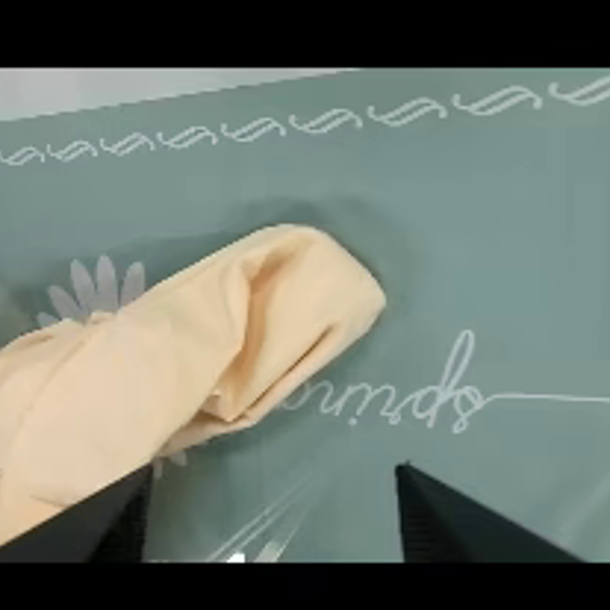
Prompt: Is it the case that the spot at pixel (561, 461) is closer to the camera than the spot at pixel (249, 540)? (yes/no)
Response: Yes

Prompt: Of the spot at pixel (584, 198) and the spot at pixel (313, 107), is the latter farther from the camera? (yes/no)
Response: Yes

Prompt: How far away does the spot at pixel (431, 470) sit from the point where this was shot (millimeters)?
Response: ~286 millimeters

